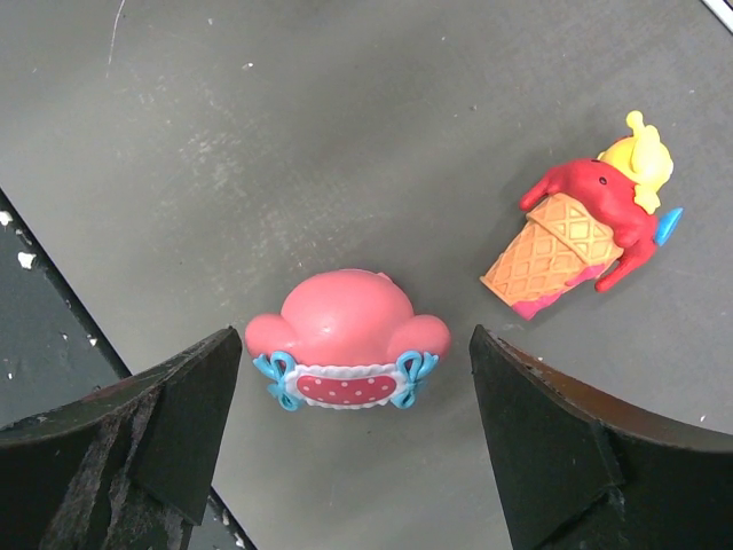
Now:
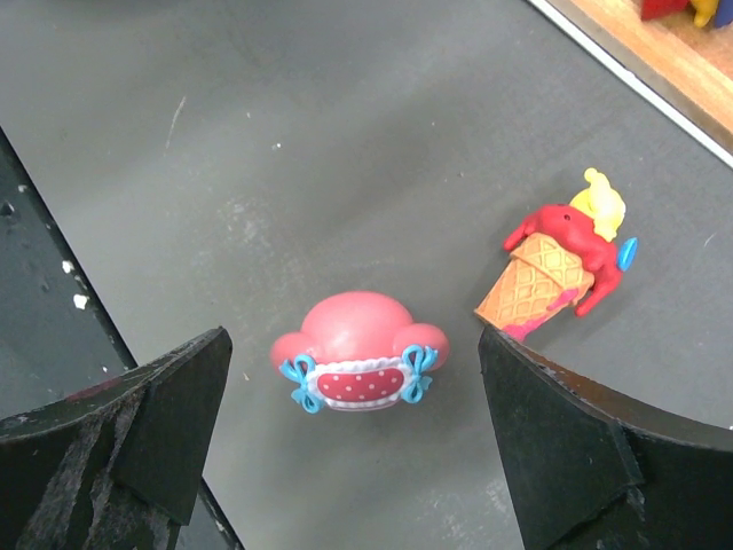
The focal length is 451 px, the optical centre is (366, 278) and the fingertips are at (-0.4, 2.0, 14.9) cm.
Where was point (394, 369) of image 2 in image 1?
[386, 377]
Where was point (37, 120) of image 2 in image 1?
out of view
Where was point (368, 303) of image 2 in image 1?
[359, 289]
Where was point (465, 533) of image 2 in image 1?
[457, 499]
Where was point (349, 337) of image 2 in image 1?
[336, 336]
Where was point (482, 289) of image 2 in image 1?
[491, 251]
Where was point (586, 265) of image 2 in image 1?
[618, 239]
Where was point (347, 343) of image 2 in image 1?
[333, 343]
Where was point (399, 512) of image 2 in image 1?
[391, 481]
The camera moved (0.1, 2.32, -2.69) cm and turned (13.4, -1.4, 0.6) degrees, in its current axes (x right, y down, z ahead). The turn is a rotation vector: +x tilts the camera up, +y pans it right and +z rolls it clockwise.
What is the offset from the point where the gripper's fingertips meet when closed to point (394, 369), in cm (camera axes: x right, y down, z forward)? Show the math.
In image 1: (386, 377)
Lens distortion: small
Corrected for the turn = (386, 377) rotated by (-13.4, 1.4, -0.6) degrees = (401, 496)
Shift in y = 496 − 369 = 127 px
Pixels from centre = 496 − 278 = 218 px
Depth = (focal length × move down − pixels from centre × move ahead) / shift = (451 × 2.32 − 218 × (-2.69)) / 127 = (1046.32 − (-586.42)) / 127 = 1632.74 / 127 = 12.9 cm
Right of the camera = (x − centre x) × depth / focal length = (394 − 366) × 12.9 / 451 = 0.8 cm
Down from the camera = (y − centre y) × depth / focal length = (369 − 278) × 12.9 / 451 = 2.6 cm
From the fingertips = (right, down, depth) − fingertips = (0.8, 2.6, 12.9) − (-0.4, 2.0, 14.9) = (1.2, 0.6, -2.0) cm
Between the fingers? maybe
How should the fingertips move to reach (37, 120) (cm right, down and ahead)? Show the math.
In image 1: out of view, so can't triangulate
Depth ≈ 21.0 cm
Right of the camera ≈ -15.6 cm
Down from the camera ≈ -7.5 cm
From the fingertips = (right, down, depth) − fingertips = (-15.6, -7.5, 21.0) − (-0.4, 2.0, 14.9) = (-15.2, -9.5, 6.1) cm
Between the fingers? no
